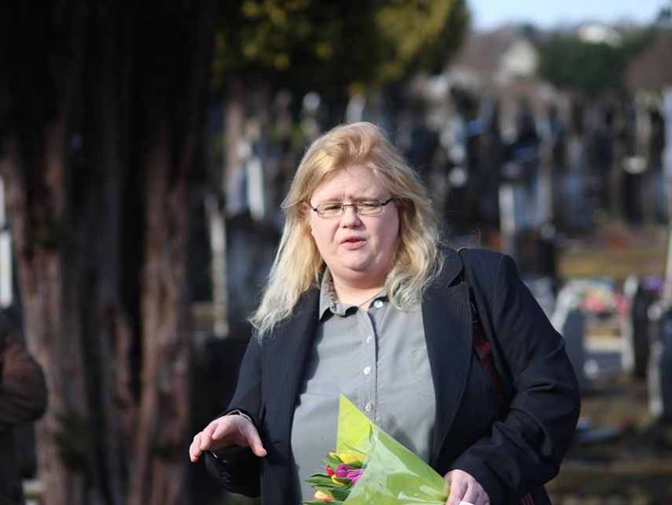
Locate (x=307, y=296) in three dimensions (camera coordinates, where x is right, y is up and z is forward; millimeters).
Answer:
(-73, -112, 5946)

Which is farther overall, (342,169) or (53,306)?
(53,306)

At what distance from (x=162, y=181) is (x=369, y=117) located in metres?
39.7

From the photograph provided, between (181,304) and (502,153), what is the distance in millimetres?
36839

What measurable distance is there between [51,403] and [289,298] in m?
6.88

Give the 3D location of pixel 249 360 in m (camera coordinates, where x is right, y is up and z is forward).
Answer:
(-0.22, -0.28, 5.99)

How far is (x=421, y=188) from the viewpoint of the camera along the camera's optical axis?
19.2 ft

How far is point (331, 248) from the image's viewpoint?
5680mm

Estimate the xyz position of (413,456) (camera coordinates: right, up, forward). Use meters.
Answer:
(0.17, -0.46, 5.18)

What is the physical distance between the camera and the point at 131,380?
1313 cm

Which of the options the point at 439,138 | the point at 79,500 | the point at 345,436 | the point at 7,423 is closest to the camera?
the point at 345,436

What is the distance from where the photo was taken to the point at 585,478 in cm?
1598

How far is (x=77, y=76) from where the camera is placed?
12.9 meters

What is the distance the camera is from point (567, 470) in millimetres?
16524

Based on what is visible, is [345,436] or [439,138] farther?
[439,138]

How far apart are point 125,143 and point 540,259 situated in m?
16.1

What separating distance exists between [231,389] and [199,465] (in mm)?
1935

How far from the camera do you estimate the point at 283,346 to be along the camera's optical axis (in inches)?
229

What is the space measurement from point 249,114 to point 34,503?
2193 inches

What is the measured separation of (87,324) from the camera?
13.0m

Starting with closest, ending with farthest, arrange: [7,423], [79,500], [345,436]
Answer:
[345,436] → [7,423] → [79,500]

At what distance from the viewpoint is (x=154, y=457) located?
12.9 metres

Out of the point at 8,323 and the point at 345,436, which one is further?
the point at 8,323
